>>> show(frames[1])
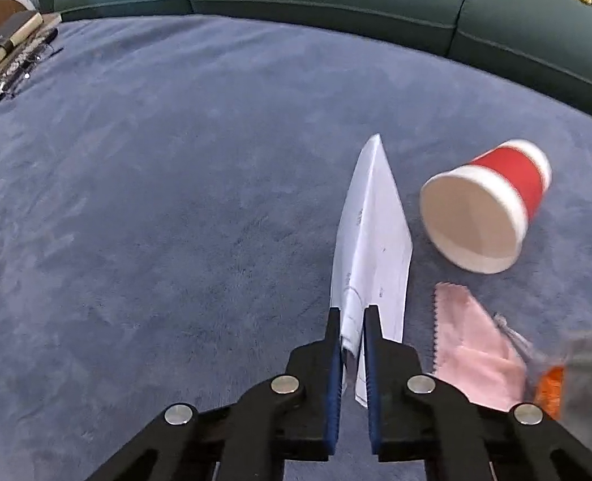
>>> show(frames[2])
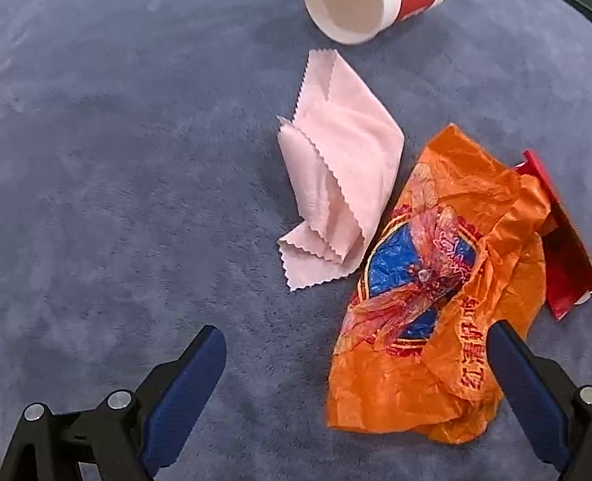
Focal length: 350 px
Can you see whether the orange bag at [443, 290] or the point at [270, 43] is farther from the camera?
the point at [270, 43]
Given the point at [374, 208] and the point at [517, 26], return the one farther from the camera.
the point at [517, 26]
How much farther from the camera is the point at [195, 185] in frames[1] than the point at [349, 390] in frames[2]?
13.1 cm
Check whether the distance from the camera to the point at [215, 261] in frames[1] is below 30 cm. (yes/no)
yes
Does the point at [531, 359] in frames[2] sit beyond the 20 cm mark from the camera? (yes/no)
no
